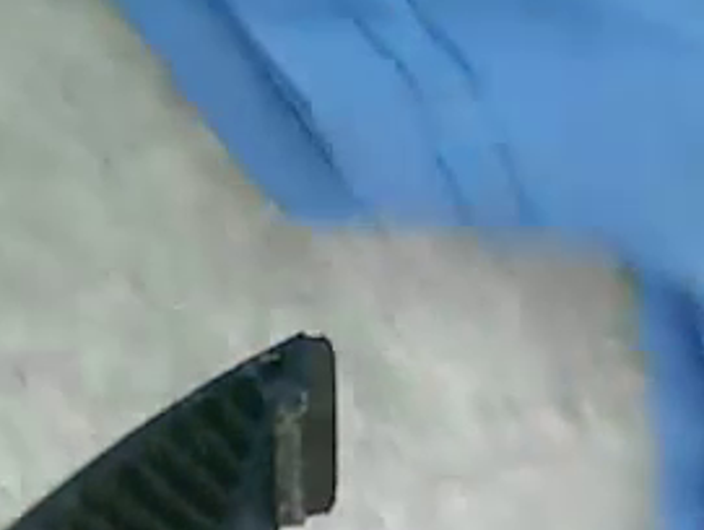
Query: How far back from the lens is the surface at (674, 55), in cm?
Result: 14.0 cm
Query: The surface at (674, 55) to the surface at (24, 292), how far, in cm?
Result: 10.1 cm
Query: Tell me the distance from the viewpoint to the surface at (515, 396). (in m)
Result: 0.179 m
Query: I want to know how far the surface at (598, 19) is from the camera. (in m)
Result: 0.139 m
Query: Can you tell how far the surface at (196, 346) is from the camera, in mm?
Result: 181 mm
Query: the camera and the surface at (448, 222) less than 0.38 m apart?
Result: yes
